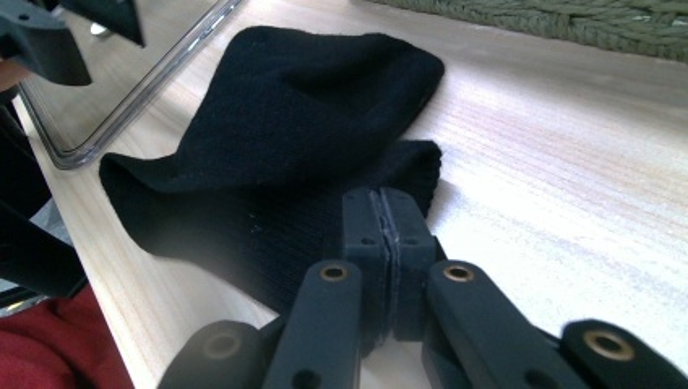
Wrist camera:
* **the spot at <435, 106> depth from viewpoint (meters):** 0.136
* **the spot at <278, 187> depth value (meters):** 0.126
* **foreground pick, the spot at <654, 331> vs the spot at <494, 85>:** spot at <654, 331>
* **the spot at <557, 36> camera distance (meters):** 0.128
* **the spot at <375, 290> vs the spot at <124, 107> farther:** spot at <124, 107>
